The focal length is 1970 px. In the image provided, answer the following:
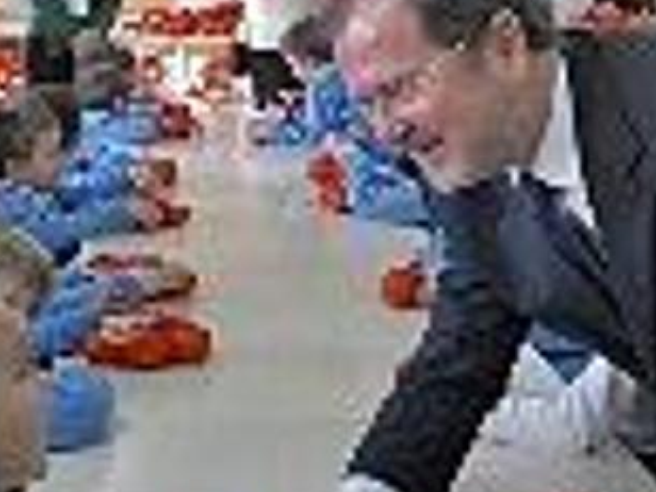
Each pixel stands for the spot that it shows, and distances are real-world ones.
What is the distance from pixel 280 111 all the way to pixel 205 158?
0.62 metres

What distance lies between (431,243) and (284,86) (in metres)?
2.48

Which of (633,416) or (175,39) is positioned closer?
(633,416)

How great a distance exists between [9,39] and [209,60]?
203 centimetres

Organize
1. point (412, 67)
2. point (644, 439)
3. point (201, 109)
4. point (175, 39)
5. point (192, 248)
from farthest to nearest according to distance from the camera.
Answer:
point (175, 39) > point (201, 109) > point (192, 248) > point (644, 439) > point (412, 67)

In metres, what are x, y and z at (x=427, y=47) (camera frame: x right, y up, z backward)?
(0.09, 0.18, -1.76)

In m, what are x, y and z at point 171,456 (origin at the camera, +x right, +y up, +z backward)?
(-0.17, -0.23, -2.11)

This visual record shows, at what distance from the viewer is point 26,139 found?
360cm

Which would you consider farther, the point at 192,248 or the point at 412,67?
the point at 192,248

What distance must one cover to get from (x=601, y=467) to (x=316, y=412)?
0.39 metres

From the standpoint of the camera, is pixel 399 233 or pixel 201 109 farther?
pixel 201 109

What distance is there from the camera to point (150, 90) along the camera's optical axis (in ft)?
19.5

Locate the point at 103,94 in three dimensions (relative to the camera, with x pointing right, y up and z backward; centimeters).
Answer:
(-62, 42, -545)

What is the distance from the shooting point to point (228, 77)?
273 inches

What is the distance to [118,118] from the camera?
513cm

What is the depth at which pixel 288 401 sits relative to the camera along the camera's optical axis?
2.36 m

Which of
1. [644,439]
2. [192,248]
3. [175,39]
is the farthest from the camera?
[175,39]

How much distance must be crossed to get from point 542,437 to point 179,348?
587 mm

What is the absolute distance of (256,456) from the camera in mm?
2119

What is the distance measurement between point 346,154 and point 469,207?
2.27m

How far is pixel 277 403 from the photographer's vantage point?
2343mm

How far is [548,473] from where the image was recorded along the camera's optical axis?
204 cm

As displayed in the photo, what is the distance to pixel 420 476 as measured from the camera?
1.86m
